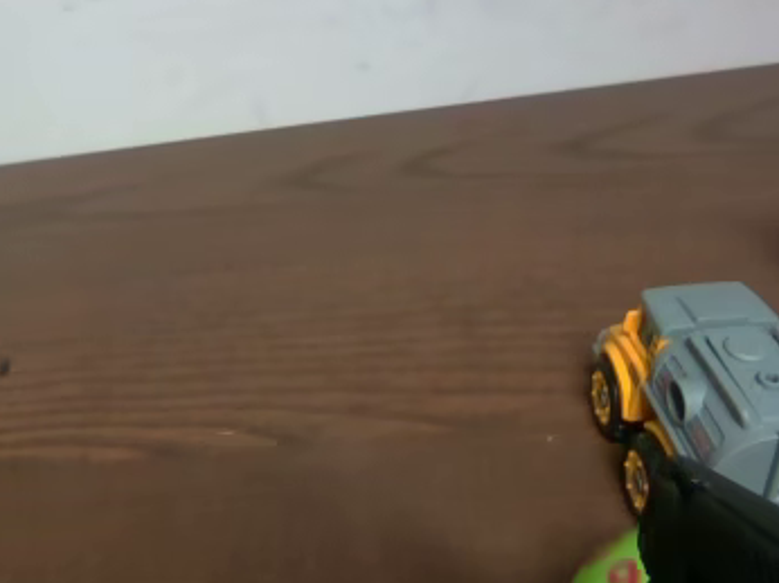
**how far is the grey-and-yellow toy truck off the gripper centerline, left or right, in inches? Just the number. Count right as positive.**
5.3

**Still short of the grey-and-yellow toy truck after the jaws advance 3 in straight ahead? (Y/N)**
Y

